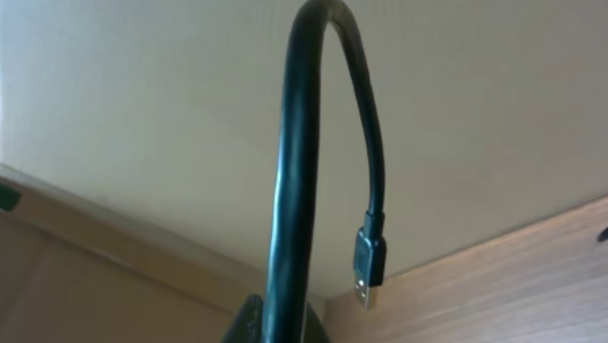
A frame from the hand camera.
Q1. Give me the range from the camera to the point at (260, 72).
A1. About 0.513 m

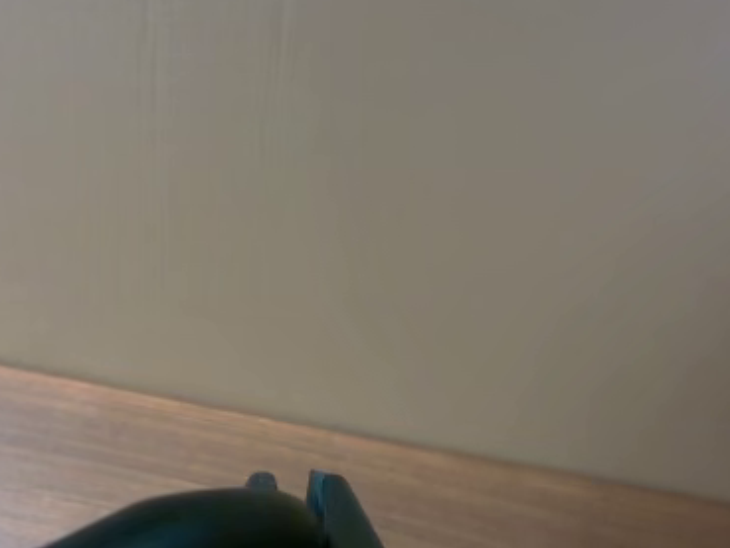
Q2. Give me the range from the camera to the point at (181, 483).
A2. About 0.561 m

